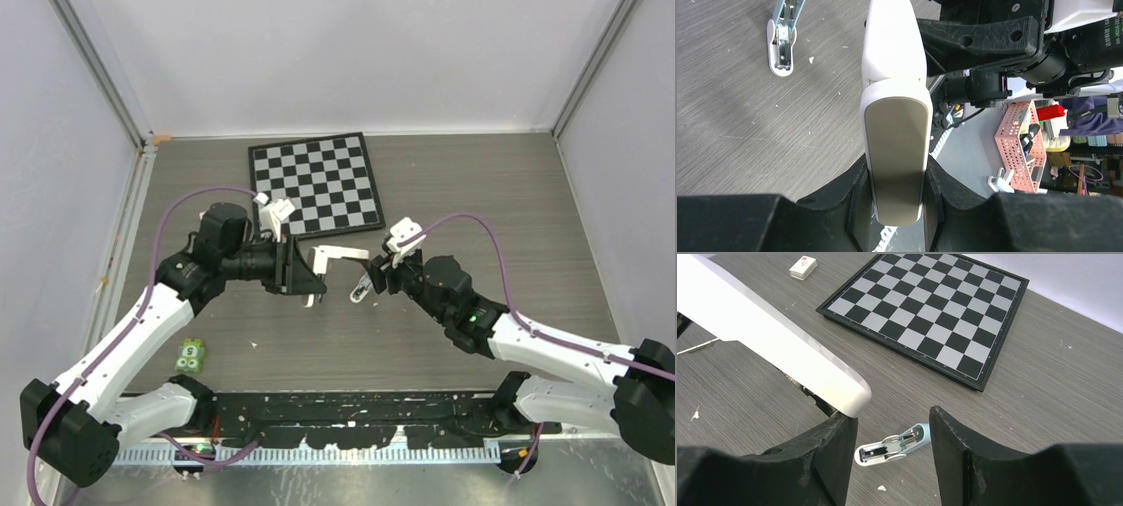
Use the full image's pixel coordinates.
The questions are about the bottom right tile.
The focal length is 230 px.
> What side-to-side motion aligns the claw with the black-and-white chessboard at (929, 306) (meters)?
0.064 m right, approximately.
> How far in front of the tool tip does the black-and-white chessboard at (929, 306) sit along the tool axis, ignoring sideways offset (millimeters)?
Something like 296 mm.
